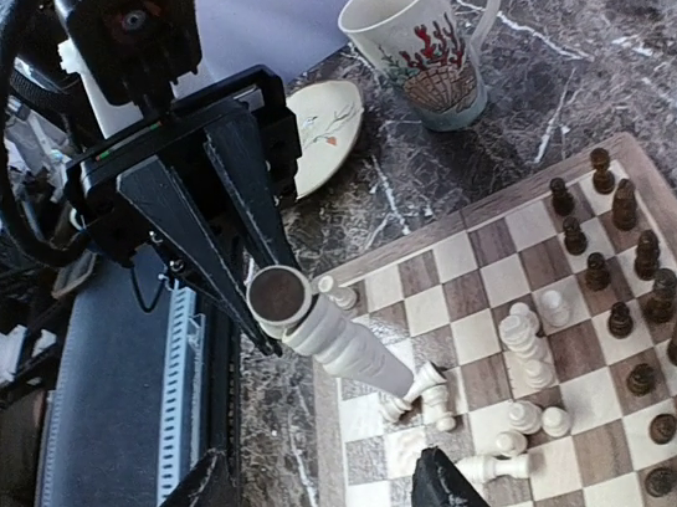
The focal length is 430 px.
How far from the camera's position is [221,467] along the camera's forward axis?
85 millimetres

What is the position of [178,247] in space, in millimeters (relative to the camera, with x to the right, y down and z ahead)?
(-53, -2, 134)

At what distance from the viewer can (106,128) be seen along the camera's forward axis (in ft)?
0.490

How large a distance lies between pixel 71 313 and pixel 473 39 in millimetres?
838

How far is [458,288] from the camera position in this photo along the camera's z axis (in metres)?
0.281

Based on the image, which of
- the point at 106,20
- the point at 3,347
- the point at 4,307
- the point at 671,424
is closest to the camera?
the point at 106,20

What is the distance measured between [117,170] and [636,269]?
0.865 ft

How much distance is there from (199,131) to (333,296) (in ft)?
0.650

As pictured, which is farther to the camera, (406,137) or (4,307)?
(4,307)

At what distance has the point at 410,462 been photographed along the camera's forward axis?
0.792ft

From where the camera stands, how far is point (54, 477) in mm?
521

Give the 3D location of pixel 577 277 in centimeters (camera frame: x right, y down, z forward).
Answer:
(14.6, 1.5, 23.4)

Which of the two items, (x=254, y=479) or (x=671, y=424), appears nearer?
(x=671, y=424)

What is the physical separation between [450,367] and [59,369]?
0.747 meters

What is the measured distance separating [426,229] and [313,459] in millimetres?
199

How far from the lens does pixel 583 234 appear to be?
0.232 metres

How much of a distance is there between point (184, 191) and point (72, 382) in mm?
666

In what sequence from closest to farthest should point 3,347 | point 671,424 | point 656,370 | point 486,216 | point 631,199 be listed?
point 671,424 < point 656,370 < point 631,199 < point 486,216 < point 3,347

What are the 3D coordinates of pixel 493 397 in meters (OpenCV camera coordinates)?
(0.093, 0.085, 0.233)

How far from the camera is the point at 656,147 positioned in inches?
10.08

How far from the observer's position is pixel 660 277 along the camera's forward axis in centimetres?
16.3

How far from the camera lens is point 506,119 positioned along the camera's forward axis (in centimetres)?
35.4

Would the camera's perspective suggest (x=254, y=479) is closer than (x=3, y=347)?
Yes
